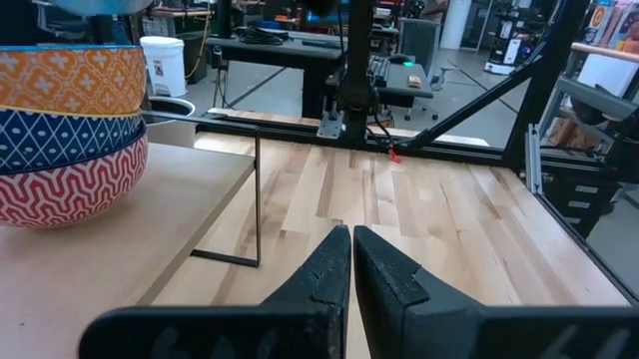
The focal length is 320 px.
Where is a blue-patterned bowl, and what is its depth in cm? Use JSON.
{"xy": [47, 140], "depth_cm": 16.8}
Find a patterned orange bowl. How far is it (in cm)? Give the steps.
Pixel: (81, 79)
Edges: (73, 46), (73, 113)
Size in pixels = 113 − 46 = 67 px
True size ≈ 3.4 cm
Depth = focal length × true size / size in pixels = 320 × 3.4 / 67 = 16.2 cm
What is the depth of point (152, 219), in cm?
23.5
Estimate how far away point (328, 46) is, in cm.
121.6
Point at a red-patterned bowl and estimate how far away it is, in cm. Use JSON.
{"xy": [52, 197], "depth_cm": 18.3}
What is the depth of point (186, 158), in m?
0.33
